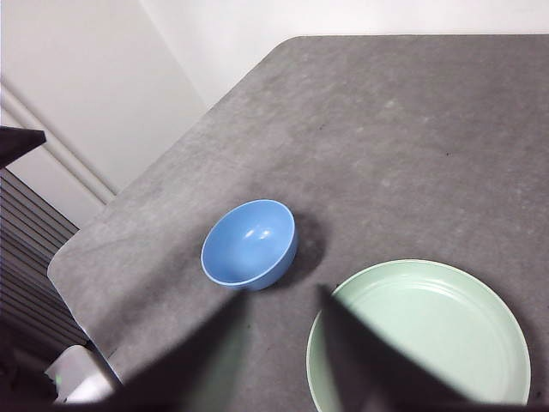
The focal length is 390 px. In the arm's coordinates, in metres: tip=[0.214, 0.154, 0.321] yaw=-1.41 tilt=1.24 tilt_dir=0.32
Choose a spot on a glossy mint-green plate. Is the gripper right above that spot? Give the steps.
Glossy mint-green plate: pixel (420, 336)
Where the gripper would land: below the picture
Gap right in the picture: about 0.023 m
Gap up in the picture: about 0.131 m
Picture right, in the arm's axes = (cos(yaw), sin(yaw)) = (cos(-1.41), sin(-1.41)) = (0.160, -0.987)
Picture up, in the arm's axes = (-sin(yaw), cos(yaw)) = (0.987, 0.160)
Move = gap right * picture right + gap up * picture up = 0.023 * (0.160, -0.987) + 0.131 * (0.987, 0.160) = (0.133, -0.002) m
Goal = tip + move = (0.214, 0.154) + (0.133, -0.002) = (0.347, 0.152) m
Distance to move = sqrt(0.133^2 + (-0.002)^2) = 0.133 m
Lined up (within 0.02 m)? 0.133 >= 0.02, so no
